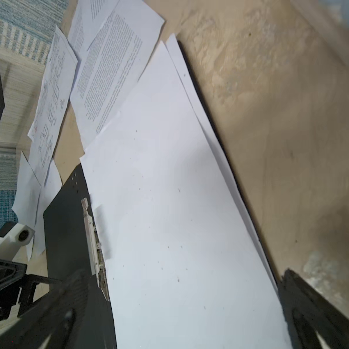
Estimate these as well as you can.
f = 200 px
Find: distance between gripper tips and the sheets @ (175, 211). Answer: 0.096 m.
